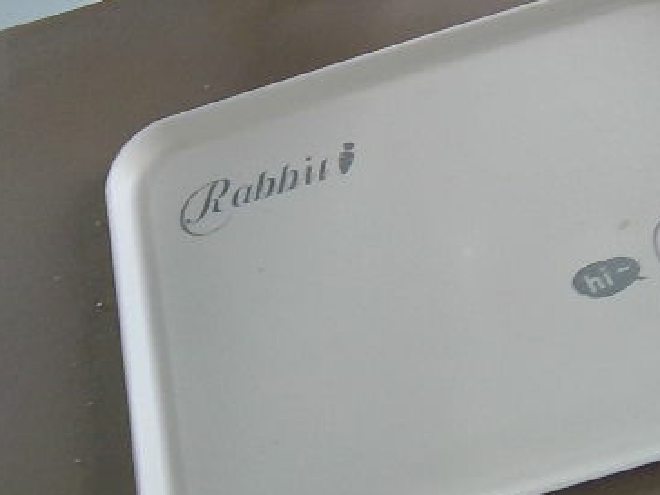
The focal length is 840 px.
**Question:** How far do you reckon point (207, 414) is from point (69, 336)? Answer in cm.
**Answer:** 7 cm

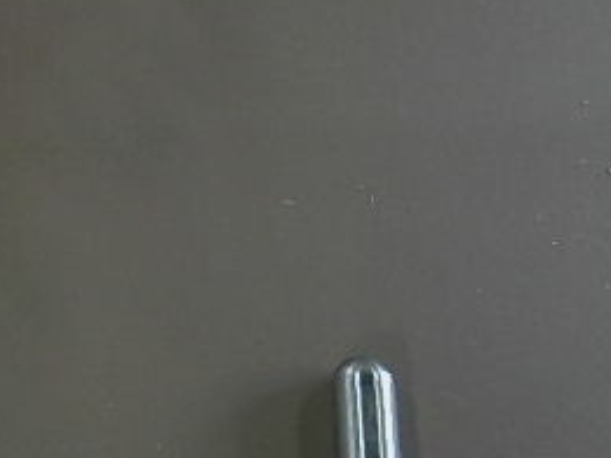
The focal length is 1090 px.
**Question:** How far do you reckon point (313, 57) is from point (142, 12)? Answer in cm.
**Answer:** 8 cm

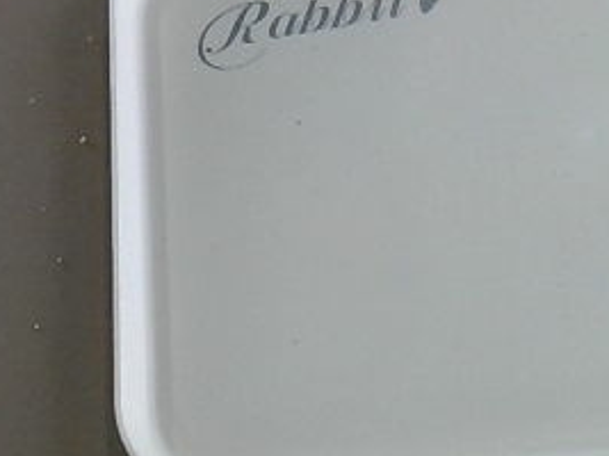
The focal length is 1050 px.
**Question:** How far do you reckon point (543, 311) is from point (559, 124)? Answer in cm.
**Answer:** 7 cm

